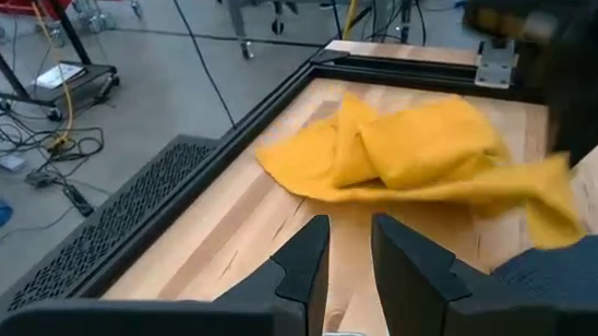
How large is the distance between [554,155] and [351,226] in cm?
21.3

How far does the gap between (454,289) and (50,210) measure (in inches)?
82.67

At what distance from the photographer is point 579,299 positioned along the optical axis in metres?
0.285

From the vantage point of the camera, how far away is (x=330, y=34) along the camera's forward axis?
10.328 feet

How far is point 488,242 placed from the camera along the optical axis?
343mm

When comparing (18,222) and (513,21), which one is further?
(18,222)

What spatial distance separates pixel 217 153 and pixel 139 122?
2055 mm

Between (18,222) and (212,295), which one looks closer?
(212,295)

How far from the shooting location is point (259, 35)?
3.286 metres

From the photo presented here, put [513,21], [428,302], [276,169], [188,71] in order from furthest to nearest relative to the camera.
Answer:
[188,71]
[276,169]
[513,21]
[428,302]

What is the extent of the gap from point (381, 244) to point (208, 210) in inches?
14.60

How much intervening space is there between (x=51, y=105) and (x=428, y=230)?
2.742 m

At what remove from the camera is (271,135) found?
54.2 cm

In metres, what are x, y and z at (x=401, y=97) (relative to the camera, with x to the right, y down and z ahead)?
(0.170, -0.117, 0.580)

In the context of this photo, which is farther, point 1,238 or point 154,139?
point 154,139

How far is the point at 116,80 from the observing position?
2.771 m

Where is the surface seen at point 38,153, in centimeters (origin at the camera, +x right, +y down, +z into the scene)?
(-153.5, -8.6, 216.1)

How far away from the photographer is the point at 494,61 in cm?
58.4

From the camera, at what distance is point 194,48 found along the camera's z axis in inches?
127.22

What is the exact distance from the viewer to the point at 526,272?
0.311 meters

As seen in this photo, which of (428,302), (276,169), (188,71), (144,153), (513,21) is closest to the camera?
(428,302)

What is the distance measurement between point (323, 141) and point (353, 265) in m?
0.202

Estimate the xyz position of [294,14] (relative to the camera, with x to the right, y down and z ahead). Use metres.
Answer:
(-0.047, -1.587, 3.669)
